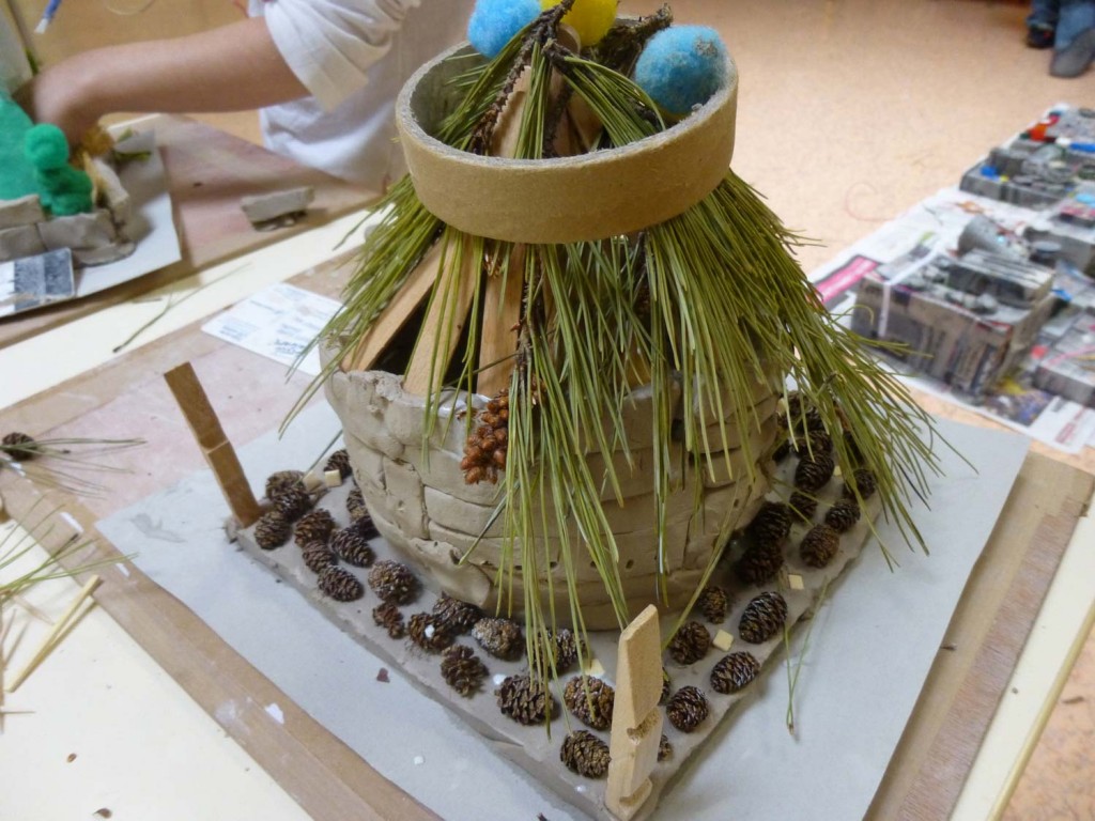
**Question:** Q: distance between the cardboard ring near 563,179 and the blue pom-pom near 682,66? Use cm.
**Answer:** Around 6.7 cm.

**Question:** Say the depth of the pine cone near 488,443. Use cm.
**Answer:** Around 41.2 cm.

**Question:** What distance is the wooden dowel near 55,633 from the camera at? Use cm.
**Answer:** Around 53.1 cm.

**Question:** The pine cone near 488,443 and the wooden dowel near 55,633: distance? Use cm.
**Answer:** Around 25.2 cm.

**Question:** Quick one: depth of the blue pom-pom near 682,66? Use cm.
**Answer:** Around 41.1 cm.

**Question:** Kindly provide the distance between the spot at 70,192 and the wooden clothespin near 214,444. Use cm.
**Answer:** Around 33.4 cm.

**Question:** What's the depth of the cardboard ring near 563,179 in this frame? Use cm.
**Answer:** Around 38.5 cm.

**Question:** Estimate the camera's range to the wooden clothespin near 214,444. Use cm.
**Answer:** Around 52.2 cm.

